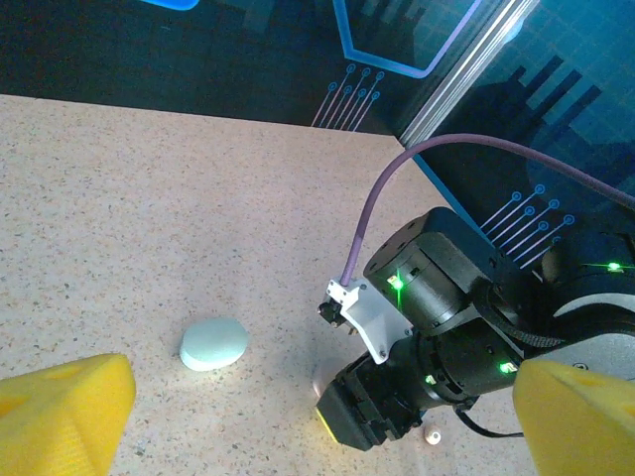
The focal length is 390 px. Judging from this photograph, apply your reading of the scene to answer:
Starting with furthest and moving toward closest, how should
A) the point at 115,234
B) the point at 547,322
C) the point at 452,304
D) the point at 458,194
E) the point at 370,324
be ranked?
the point at 458,194 > the point at 115,234 > the point at 370,324 > the point at 452,304 > the point at 547,322

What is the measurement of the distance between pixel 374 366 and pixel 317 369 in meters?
0.108

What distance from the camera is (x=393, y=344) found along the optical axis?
318mm

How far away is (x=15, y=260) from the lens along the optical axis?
12.93 inches

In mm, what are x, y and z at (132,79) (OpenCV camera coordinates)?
(-241, -205, 498)

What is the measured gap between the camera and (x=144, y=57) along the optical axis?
48.2cm

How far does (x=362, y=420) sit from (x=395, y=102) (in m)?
0.647

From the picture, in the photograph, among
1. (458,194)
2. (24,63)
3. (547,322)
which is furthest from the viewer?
(458,194)

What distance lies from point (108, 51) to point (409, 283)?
0.453m

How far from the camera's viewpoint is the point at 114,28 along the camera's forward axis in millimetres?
442

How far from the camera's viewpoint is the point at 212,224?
1.503ft

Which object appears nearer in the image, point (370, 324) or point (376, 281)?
point (376, 281)

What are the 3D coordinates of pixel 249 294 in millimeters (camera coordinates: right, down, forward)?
(-73, 61, 419)

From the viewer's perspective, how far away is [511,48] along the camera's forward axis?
715 millimetres

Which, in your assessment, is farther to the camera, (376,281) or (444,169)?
(444,169)

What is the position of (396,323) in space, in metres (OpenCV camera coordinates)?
(0.068, 0.075, 0.334)

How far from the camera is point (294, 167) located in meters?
0.612

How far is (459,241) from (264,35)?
0.448 m

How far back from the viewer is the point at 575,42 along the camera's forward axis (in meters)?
0.637

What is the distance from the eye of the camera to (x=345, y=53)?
2.056 feet

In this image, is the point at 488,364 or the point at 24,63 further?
the point at 24,63

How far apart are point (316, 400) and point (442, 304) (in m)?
0.197
